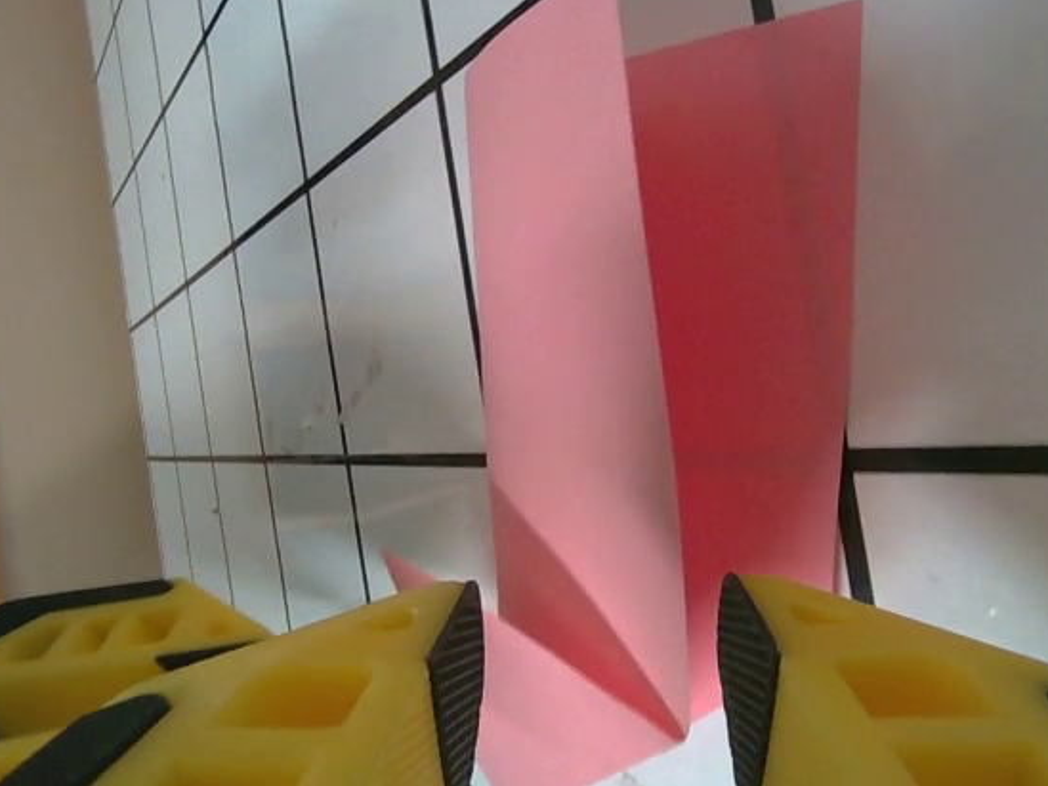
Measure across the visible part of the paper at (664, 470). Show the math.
Actual span ≈ 13.4 cm
Edge pixels: (664, 52), (664, 748)
Span in the image = 748 - 52 = 696 px
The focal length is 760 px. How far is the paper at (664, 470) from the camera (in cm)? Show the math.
Distance = focal length * actual span / span in the image = 760 * 13.4 / 696 = 14.6 cm
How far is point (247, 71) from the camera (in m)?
0.31
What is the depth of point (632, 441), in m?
0.15
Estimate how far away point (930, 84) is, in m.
0.10
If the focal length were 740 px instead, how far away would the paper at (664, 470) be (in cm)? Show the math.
Distance = focal length * actual span / span in the image = 740 * 13.4 / 696 = 14.2 cm
